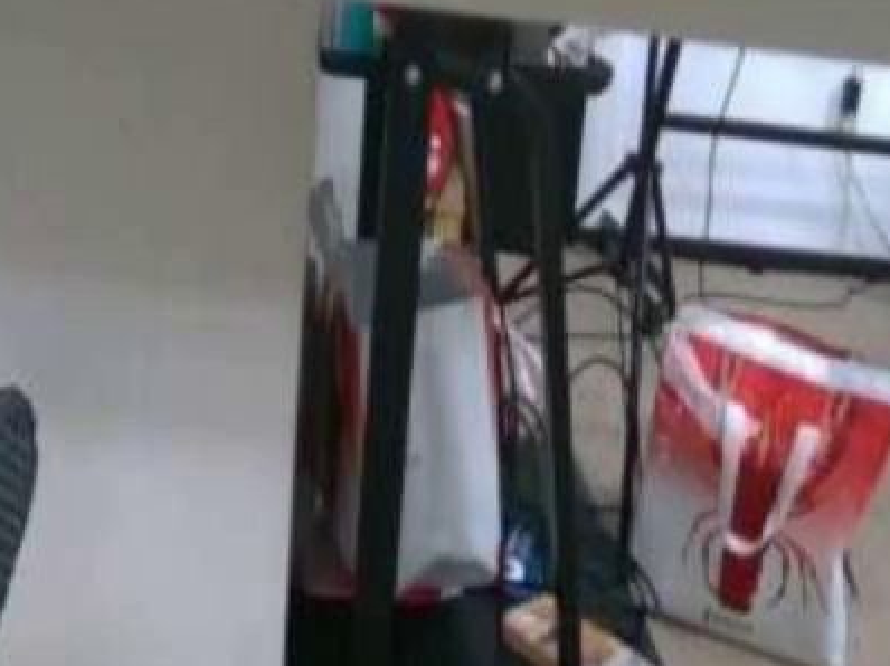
breadth of the red-and-white bag @ [770, 427] (m): 0.26
the red-and-white bag @ [770, 427] camera range (m): 1.34
